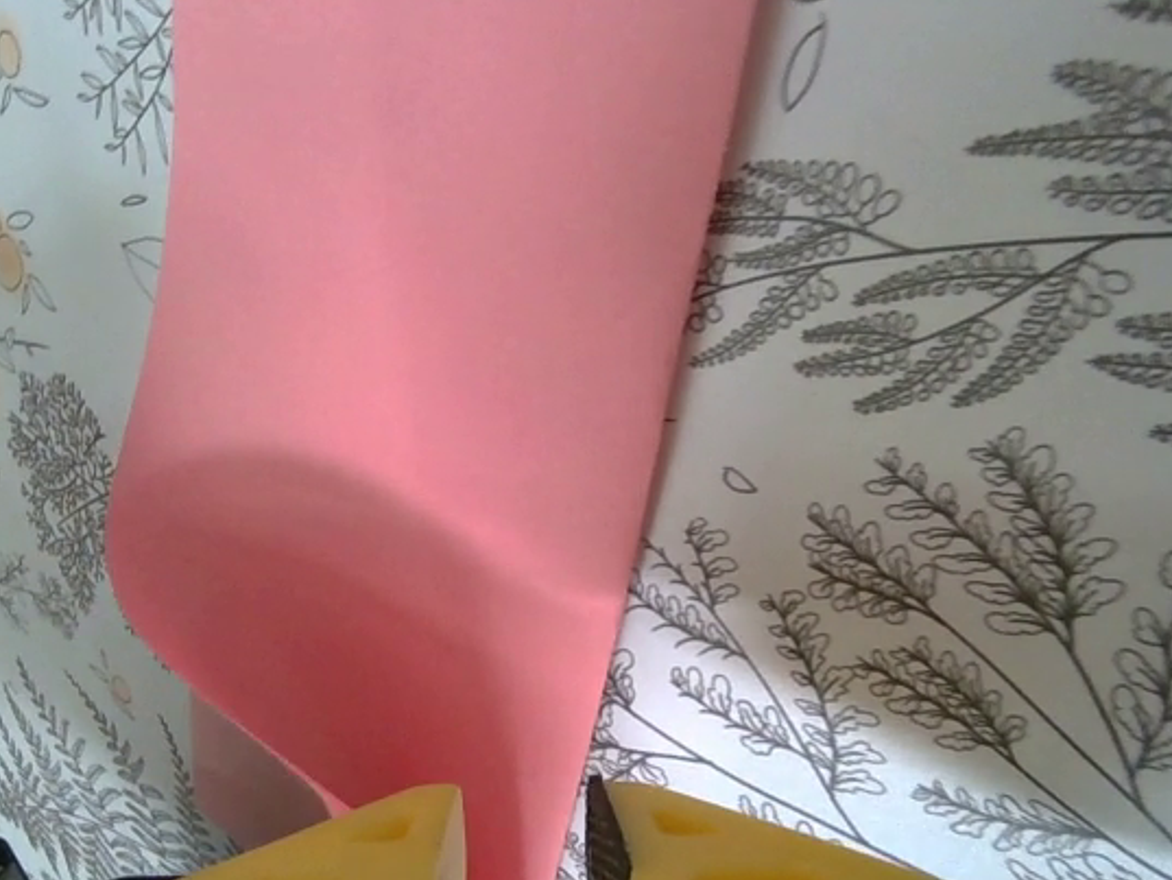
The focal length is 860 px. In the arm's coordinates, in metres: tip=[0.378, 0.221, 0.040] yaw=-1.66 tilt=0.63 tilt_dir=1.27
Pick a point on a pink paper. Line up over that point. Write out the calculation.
Pink paper: pixel (444, 177)
Spot straight below the gripper: (654, 702)
Offset right in the picture ≈ -0.030 m
Offset up in the picture ≈ 0.068 m
Picture right, in the arm's axes = (cos(yaw), sin(yaw)) = (cos(-1.66), sin(-1.66)) = (-0.089, -0.996)
Picture up, in the arm's axes = (-sin(yaw), cos(yaw)) = (0.996, -0.089)
Move = offset right × picture right + offset up × picture up = -0.030 × (-0.089, -0.996) + 0.068 × (0.996, -0.089) = (0.070, 0.024) m
New position = tip + move = (0.378, 0.221) + (0.070, 0.024) = (0.448, 0.245) m
Distance to move = √(0.070² + 0.024²) = 0.074 m
Lined up to begin with (within 0.02 m)? 0.074 ≥ 0.02, so no
